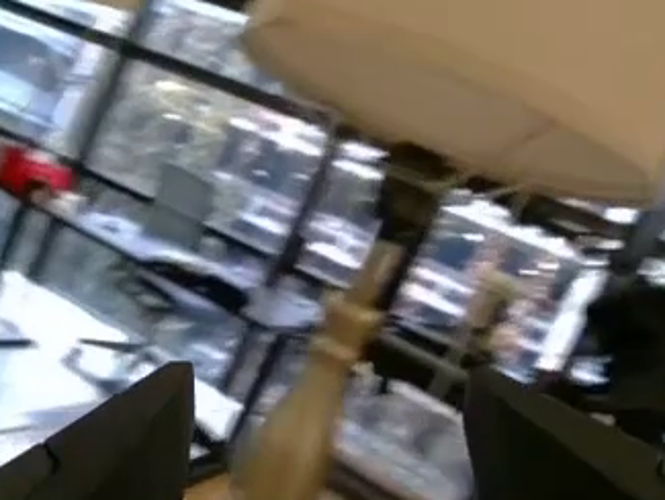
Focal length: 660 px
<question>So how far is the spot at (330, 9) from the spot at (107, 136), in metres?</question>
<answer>4.11 m.</answer>
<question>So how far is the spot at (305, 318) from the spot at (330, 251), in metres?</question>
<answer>1.20 m.</answer>
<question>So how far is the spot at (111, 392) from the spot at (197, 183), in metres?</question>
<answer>1.17 m.</answer>
